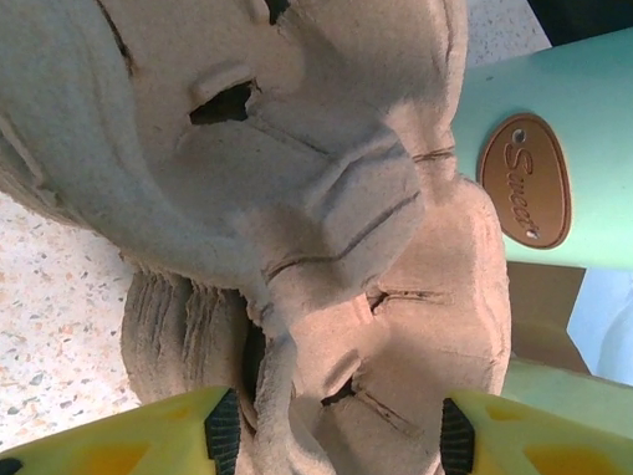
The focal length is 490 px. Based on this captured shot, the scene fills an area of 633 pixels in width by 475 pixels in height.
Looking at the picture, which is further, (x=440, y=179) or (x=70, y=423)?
(x=70, y=423)

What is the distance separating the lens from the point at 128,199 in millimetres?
74

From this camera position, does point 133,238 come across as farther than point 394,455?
No

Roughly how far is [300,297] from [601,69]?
0.154m

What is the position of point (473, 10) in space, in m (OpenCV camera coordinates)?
(0.103, -0.149, 0.312)

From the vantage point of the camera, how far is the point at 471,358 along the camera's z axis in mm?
184

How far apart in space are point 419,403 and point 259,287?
10.6 cm

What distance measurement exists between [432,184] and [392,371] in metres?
0.081

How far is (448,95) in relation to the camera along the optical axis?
0.397 feet

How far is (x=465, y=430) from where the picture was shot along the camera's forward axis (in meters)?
0.076

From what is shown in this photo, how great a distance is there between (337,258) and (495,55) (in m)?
0.288

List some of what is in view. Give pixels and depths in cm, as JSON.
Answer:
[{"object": "pulp cup carrier", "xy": [307, 185], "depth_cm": 10.1}]

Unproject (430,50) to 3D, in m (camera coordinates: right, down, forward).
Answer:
(0.029, -0.047, 0.119)

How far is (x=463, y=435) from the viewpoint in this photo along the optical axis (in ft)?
0.256

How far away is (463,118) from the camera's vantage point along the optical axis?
221 millimetres

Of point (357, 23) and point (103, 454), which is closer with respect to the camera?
point (103, 454)

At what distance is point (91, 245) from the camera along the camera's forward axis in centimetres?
17.8

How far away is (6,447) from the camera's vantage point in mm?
165
